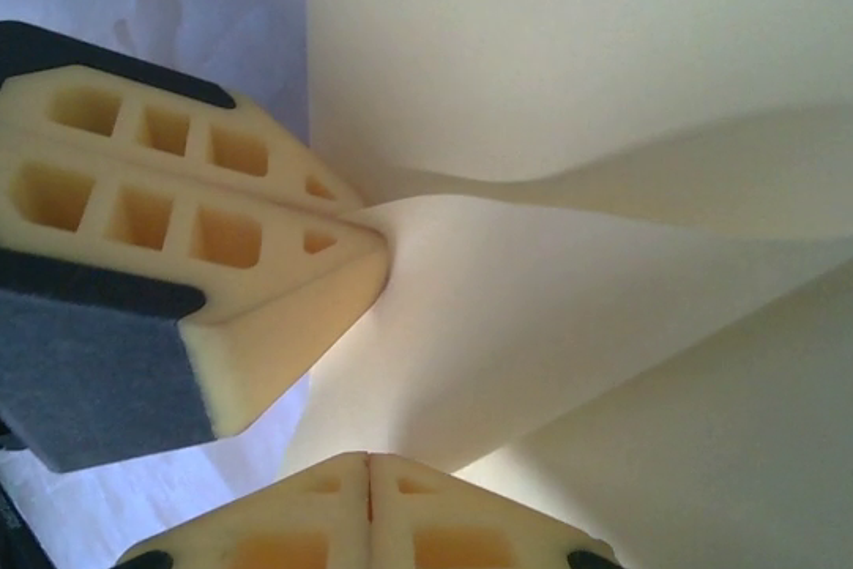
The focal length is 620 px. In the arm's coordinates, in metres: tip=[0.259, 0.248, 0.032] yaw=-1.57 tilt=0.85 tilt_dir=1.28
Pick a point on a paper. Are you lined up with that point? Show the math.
Paper: pixel (585, 40)
Where the gripper would land if it went straight down: (456, 437)
Gap right in the image ~ 0.019 m
Gap up in the image ~ 0.064 m
Image right, in the arm's axes = (cos(yaw), sin(yaw)) = (cos(-1.57), sin(-1.57)) = (0.001, -1.000)
Image up, in the arm's axes = (-sin(yaw), cos(yaw)) = (1.000, 0.001)
Move = gap right * image right + gap up * image up = 0.019 * (0.001, -1.000) + 0.064 * (1.000, 0.001) = (0.064, -0.019) m
Target = tip + move = (0.259, 0.248) + (0.064, -0.019) = (0.323, 0.229) m
Length of the move = sqrt(0.064**2 + (-0.019)**2) = 0.067 m
Lined up (within 0.02 m)? 0.067 >= 0.02, so no
